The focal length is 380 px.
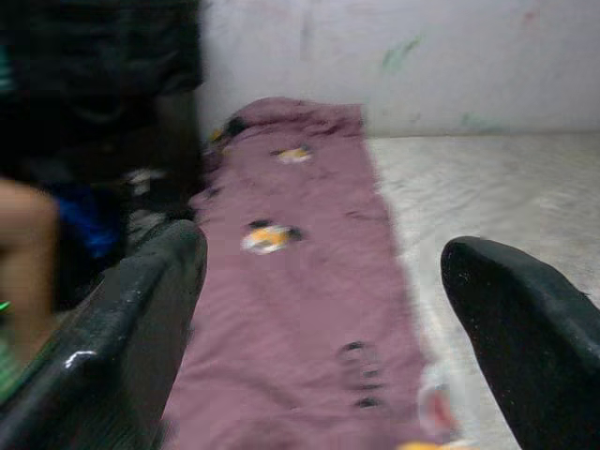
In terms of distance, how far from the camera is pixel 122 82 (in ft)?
2.94

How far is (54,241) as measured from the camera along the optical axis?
88.0cm

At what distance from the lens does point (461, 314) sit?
95 mm

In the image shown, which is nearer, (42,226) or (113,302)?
(113,302)

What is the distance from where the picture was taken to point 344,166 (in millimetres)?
1051

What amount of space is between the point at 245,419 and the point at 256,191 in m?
0.60

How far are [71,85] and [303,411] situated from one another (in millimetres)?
899

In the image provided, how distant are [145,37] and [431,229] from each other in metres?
0.78

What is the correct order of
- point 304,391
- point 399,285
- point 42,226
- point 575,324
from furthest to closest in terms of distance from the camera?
point 42,226
point 399,285
point 304,391
point 575,324

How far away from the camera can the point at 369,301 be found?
0.58 meters

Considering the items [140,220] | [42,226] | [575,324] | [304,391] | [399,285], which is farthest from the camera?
[140,220]

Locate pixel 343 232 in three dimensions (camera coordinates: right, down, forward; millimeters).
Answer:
(84, 21, 759)

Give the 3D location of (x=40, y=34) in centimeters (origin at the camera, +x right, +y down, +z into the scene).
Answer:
(-58.9, -42.6, 85.7)

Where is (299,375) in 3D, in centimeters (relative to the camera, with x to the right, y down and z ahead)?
(-0.2, 18.8, 46.4)

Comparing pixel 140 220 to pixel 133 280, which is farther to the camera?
pixel 140 220

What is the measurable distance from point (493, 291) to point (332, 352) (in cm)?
44.3

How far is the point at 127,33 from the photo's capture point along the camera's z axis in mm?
862

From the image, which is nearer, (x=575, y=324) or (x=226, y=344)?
(x=575, y=324)

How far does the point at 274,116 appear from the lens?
126.8 cm

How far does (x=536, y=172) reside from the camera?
1.07 metres

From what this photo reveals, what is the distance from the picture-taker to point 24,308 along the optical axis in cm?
87.9

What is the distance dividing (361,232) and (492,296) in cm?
68.3

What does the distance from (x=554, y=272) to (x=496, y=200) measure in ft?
3.12
